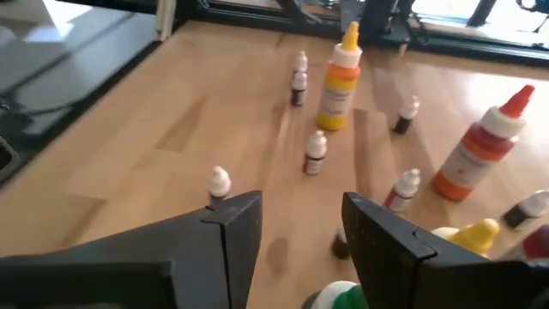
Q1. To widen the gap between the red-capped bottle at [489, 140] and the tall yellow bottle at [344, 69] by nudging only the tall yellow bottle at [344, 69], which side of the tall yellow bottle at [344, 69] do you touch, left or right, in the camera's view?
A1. Right.

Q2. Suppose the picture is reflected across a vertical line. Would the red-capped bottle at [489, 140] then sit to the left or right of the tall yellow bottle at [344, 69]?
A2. Left.

